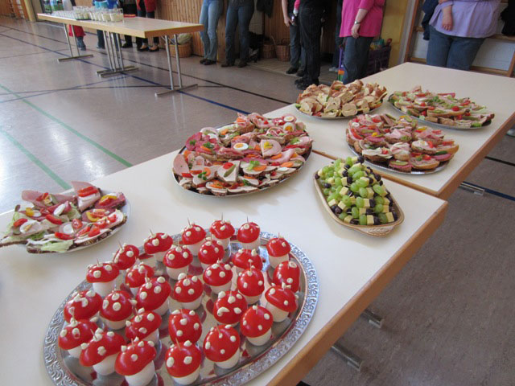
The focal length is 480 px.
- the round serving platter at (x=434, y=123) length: 42 cm
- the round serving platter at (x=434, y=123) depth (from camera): 202 cm
